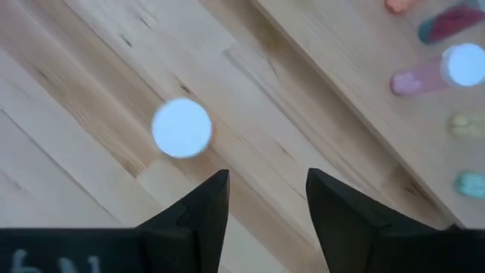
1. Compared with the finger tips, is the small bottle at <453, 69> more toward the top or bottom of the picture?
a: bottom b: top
b
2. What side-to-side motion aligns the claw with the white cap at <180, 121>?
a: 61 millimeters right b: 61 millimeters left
b
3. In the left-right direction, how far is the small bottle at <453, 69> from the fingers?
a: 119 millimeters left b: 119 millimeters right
b
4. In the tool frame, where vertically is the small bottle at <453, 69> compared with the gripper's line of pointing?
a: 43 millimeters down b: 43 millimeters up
b
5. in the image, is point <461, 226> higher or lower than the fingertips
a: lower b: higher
a
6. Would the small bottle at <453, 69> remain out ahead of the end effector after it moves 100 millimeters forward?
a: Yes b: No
b
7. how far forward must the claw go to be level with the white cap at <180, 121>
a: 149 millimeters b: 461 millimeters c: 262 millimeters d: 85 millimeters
d
